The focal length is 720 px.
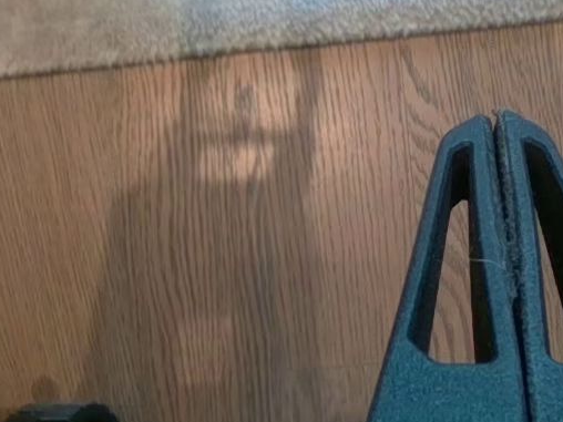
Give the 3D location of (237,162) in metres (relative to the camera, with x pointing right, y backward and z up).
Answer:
(-0.034, -0.625, 0.042)

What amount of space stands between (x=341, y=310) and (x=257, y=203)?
116 millimetres

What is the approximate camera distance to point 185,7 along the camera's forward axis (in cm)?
61.4

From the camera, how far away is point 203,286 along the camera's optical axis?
2.111 ft

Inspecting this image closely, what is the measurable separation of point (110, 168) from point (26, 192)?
0.256 ft

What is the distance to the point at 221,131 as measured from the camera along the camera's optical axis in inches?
24.64

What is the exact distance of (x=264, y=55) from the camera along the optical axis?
23.96 inches

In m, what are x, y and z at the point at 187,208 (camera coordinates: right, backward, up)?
(-0.076, -0.641, 0.002)

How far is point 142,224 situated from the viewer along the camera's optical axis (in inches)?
25.69

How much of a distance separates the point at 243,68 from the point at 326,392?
284mm

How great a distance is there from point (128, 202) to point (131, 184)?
16mm

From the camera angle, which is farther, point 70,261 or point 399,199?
point 70,261

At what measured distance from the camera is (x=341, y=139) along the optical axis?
599 mm

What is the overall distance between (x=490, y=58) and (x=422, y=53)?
56mm

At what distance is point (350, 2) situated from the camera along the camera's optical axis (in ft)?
1.896

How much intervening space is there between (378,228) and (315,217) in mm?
54

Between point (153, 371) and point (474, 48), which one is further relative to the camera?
point (153, 371)

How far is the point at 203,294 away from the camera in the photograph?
0.644 meters

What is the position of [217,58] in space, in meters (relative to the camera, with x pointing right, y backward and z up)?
(-0.051, -0.619, 0.129)

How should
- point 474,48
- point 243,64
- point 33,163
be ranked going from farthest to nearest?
1. point 33,163
2. point 243,64
3. point 474,48

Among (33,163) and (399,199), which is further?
(33,163)

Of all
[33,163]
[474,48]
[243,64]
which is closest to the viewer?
[474,48]

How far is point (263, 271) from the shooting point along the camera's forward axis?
2.061 feet
